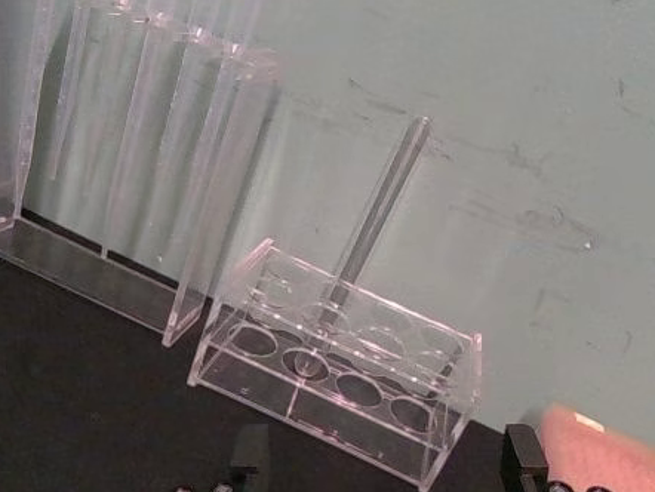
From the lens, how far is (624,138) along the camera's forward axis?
1.074ft

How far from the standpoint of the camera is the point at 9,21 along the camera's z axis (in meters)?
0.344

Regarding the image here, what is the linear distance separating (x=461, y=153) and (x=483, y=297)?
0.319ft

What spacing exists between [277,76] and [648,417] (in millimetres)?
333

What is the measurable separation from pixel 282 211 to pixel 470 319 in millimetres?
148

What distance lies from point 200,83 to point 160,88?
0.094ft

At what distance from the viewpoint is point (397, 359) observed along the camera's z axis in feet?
1.298

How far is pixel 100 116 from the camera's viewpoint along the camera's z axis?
0.407m

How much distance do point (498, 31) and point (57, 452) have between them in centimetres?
31.7

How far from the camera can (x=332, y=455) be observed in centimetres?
33.2

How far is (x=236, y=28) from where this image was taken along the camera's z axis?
0.318 m

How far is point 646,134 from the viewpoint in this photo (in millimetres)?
323

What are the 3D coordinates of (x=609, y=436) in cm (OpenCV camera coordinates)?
(17.8, 12.0, 35.5)

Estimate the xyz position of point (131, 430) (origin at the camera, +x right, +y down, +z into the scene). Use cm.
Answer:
(-10.1, 9.5, 30.3)

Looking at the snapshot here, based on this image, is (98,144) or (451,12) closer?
(451,12)

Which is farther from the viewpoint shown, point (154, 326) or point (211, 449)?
point (154, 326)

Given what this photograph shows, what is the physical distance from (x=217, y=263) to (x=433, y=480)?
0.210m

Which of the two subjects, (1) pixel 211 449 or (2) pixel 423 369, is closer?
(1) pixel 211 449

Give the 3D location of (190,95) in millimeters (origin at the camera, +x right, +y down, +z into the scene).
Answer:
(-88, -97, 383)

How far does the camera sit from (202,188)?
408mm

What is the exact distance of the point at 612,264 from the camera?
1.156 feet
